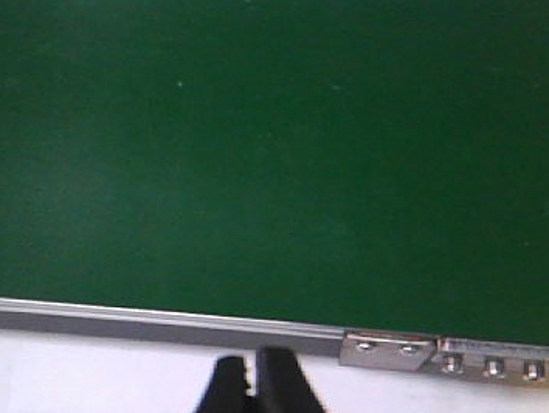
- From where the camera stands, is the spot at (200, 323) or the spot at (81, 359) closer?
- The spot at (200, 323)
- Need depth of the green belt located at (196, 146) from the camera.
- 12.0 inches
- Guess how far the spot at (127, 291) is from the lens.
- 11.3 inches
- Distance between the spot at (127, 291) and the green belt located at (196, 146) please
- 2.5 inches
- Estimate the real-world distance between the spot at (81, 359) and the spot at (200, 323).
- 3.6 inches
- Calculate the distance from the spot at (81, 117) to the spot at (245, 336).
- 4.4 inches
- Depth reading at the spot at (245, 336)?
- 11.5 inches
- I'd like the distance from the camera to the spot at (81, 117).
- 12.3 inches
